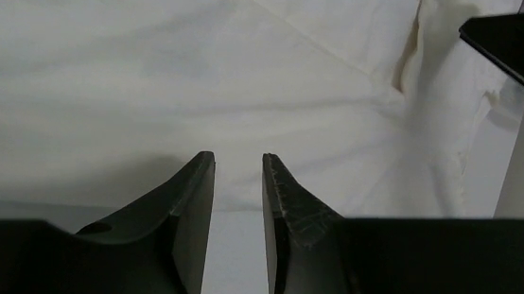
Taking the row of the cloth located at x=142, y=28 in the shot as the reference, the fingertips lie below it.
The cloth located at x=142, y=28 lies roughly 7.0 cm from the fingertips.
